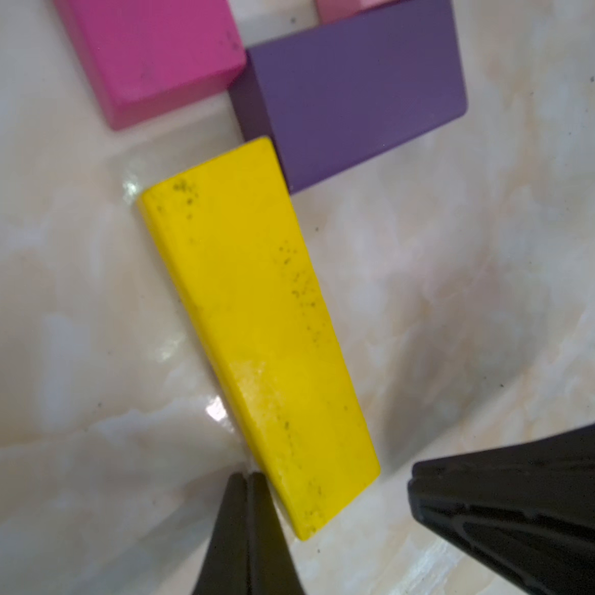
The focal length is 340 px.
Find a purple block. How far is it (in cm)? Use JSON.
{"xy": [347, 88], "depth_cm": 8.1}
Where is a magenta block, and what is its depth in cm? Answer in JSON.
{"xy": [159, 52], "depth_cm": 6.3}
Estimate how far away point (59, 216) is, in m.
0.073
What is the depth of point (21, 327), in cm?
7.2
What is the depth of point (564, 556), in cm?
9.0
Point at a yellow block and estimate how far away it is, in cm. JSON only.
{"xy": [220, 218], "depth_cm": 7.0}
